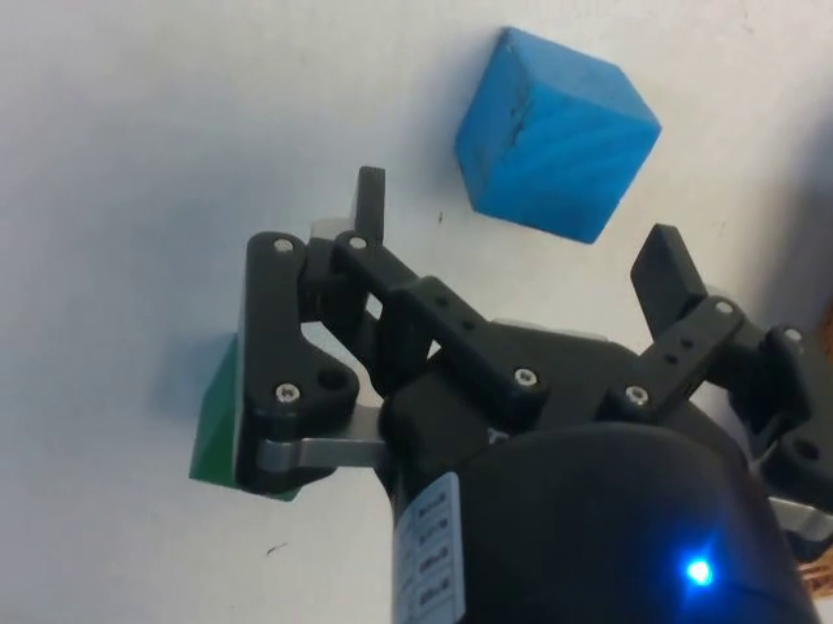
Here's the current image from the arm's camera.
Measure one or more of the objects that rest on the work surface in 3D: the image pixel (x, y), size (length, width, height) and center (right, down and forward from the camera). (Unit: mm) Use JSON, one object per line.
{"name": "blue wooden cube", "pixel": [552, 137], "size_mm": [50, 49, 52], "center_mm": [47, -65, 286]}

